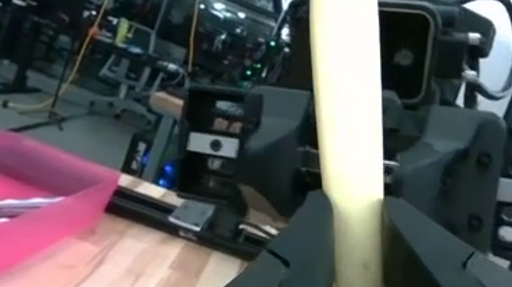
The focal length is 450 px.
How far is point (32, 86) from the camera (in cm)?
409.7
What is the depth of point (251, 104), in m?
0.196
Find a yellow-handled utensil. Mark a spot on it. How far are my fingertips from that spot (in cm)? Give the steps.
Where the fingertips would meet: at (357, 216), depth ≈ 11.0 cm
Yellow-handled utensil: at (346, 147), depth ≈ 10.1 cm
Forward = object depth - fingertip depth = 10.1 - 11.0 = -0.9 cm
Right of the fingertips ≈ -0.3 cm
Down from the fingertips ≈ -1.7 cm
Distance = sqrt(forward^2 + right^2 + down^2) = sqrt((-0.9)^2 + (-0.3)^2 + (-1.7)^2) = 1.9 cm
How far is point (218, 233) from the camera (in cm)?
69.0
